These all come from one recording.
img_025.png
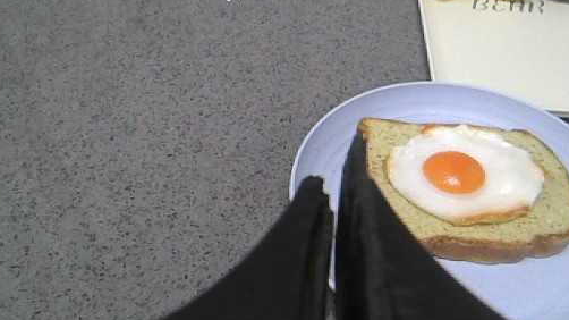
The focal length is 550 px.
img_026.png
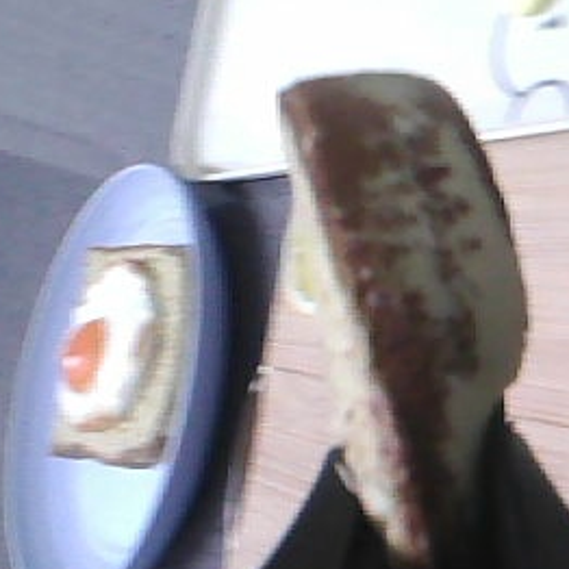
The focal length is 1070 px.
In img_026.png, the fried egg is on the left.
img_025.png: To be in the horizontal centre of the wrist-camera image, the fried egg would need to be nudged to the left.
